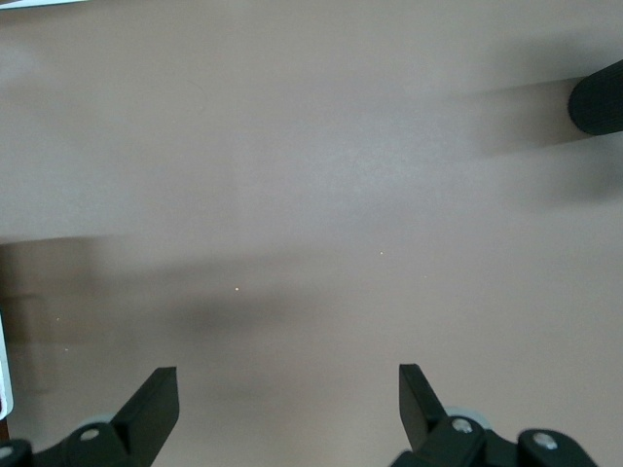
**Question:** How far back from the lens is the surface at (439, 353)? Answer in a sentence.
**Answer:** From where the picture was taken, the surface at (439, 353) is about 63cm away.

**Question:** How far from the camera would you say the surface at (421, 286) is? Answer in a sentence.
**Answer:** The distance between the lens and the surface at (421, 286) is 62cm.

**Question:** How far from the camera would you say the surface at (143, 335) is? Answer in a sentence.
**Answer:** The z-distance from the camera to the surface at (143, 335) is 64cm.

